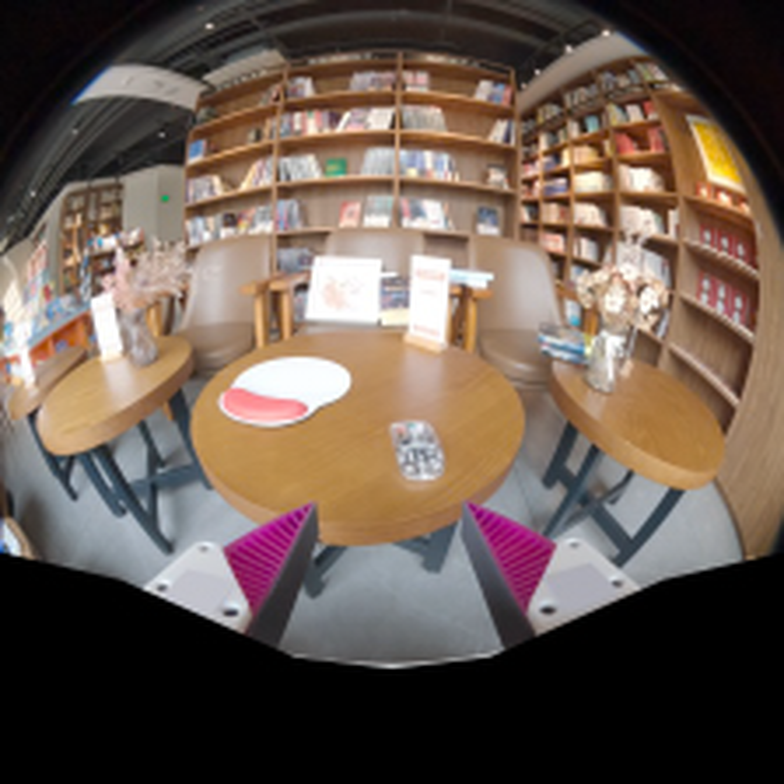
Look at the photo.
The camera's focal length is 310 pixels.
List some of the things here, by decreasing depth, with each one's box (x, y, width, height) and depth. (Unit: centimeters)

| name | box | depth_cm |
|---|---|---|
| book | [340, 200, 20, 28] | 210.0 |
| book | [476, 206, 24, 28] | 198.2 |
| book | [364, 196, 28, 32] | 188.1 |
| book | [322, 158, 24, 20] | 184.5 |
| brown leather chair | [175, 234, 95, 140] | 127.7 |
| brown leather chair | [469, 234, 95, 154] | 126.8 |
| brown leather chair | [294, 228, 130, 104] | 126.5 |
| framed picture | [304, 256, 78, 66] | 122.4 |
| book | [378, 273, 32, 53] | 121.9 |
| white sign stand | [402, 256, 50, 94] | 67.8 |
| glass vase | [584, 322, 46, 70] | 54.8 |
| white and red mouse pad | [217, 357, 133, 70] | 53.5 |
| clear glass ashtray | [388, 420, 56, 60] | 39.0 |

